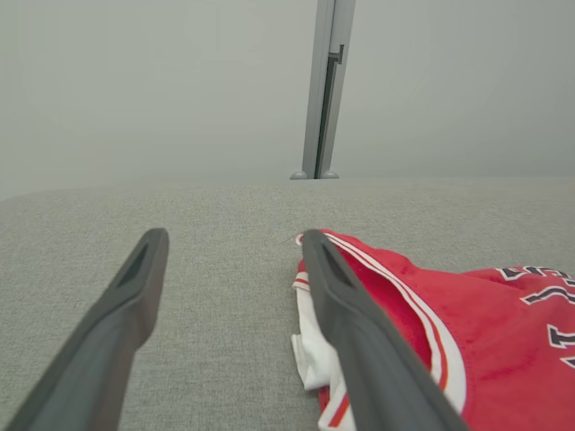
Give the pixel coordinates of the garment. Answer: (505, 369)
Which one's further back, the point at (413, 222) or the point at (429, 97)? Answer: The point at (429, 97) is more distant.
I want to know how far the point at (115, 208) is from the camera. Roughly is fine. Answer: Looks like 16in.
